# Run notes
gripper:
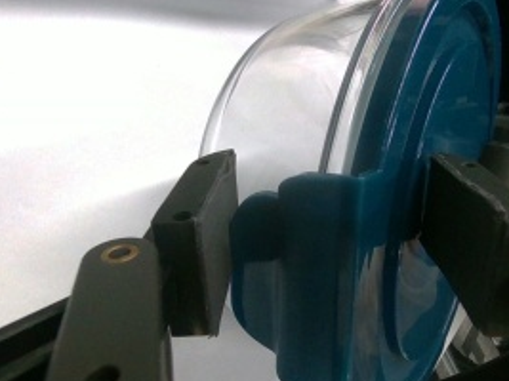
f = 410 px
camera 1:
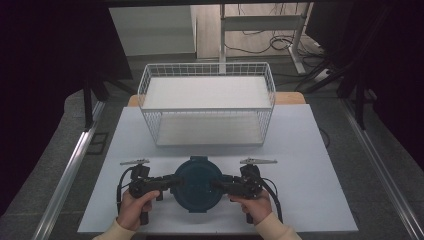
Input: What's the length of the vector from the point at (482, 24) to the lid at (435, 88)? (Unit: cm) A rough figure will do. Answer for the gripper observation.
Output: 5
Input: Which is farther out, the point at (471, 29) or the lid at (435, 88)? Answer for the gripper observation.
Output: point at (471, 29)
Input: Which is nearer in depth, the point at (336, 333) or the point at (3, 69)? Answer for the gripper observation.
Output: point at (336, 333)
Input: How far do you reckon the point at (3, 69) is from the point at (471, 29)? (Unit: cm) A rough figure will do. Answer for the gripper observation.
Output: 17
